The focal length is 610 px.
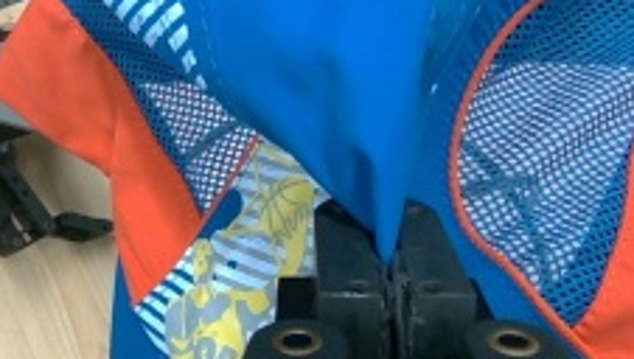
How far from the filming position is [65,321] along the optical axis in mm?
388

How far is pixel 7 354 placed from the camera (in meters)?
0.379

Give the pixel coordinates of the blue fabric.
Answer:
[385,79]

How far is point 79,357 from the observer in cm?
37.9

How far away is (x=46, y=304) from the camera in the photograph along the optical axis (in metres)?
0.391
